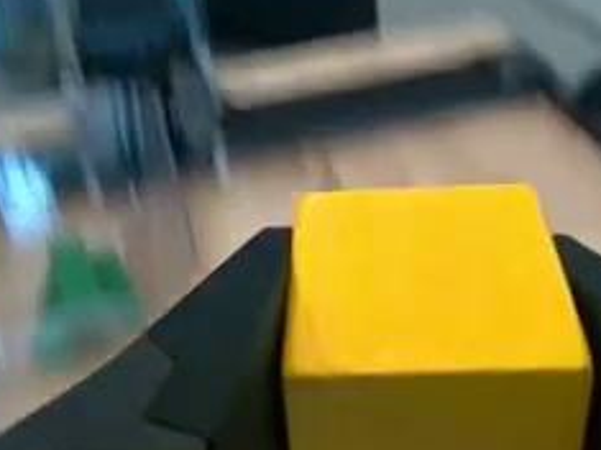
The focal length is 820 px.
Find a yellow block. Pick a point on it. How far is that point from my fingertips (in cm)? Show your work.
Where the fingertips would meet: pixel (409, 272), depth ≈ 10.9 cm
Yellow block: pixel (436, 351), depth ≈ 7.9 cm
Forward = object depth − fingertip depth = 7.9 − 10.9 = -3.0 cm
Right of the fingertips ≈ 0.0 cm
Down from the fingertips ≈ 0.3 cm
Total distance = √(forward² + right² + down²) = √((-3.0)² + 0.0² + 0.3²) = 3.0 cm
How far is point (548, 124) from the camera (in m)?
0.738
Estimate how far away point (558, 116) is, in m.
0.749
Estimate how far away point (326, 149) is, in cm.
72.9
